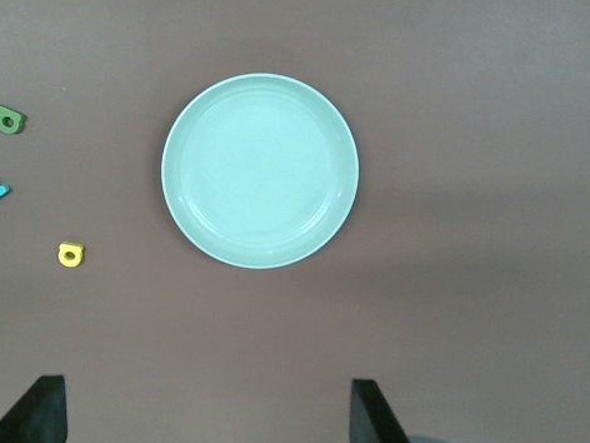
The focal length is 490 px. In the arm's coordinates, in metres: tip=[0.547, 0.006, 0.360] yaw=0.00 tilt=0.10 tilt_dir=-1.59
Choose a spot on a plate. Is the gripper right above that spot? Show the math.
Plate: at (259, 168)
Spot straight below the gripper: (231, 198)
Offset right in the image ≈ 0.031 m
Offset up in the image ≈ 0.032 m
Image right, in the arm's axes = (cos(yaw), sin(yaw)) = (cos(0.00), sin(0.00)) = (1.000, 0.000)
Image up, in the arm's axes = (-sin(yaw), cos(yaw)) = (0.000, 1.000)
Move = offset right × image right + offset up × image up = 0.031 × (1.000, 0.000) + 0.032 × (0.000, 1.000) = (0.031, 0.032) m
New position = tip + move = (0.547, 0.006) + (0.031, 0.032) = (0.578, 0.038) m
Length of the move = √(0.031² + 0.032²) = 0.045 m
Lined up (within 0.02 m)? 0.045 ≥ 0.02, so no
